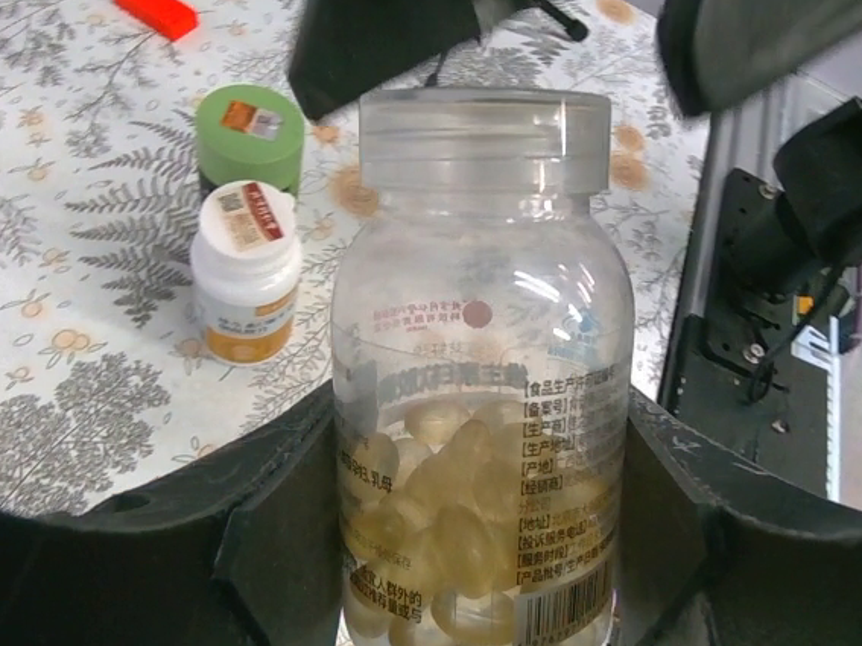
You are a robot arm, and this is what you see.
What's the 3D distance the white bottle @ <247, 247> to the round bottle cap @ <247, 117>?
Approximately 7 centimeters.

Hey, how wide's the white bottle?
Approximately 5 centimeters.

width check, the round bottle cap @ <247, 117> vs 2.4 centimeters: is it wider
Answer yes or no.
Yes.

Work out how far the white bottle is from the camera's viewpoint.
Approximately 27 centimeters.

